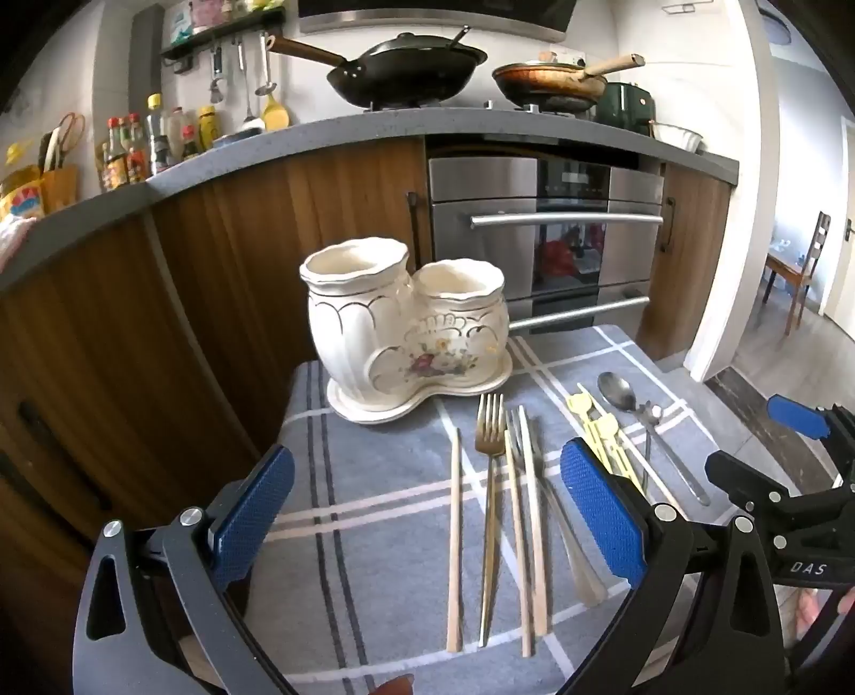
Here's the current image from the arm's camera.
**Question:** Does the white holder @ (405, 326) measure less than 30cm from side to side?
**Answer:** yes

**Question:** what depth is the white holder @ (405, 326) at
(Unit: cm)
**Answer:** 24.9cm

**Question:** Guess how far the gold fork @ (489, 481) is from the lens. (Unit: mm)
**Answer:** 248mm

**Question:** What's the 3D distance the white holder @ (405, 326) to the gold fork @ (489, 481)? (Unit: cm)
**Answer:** 14.0cm

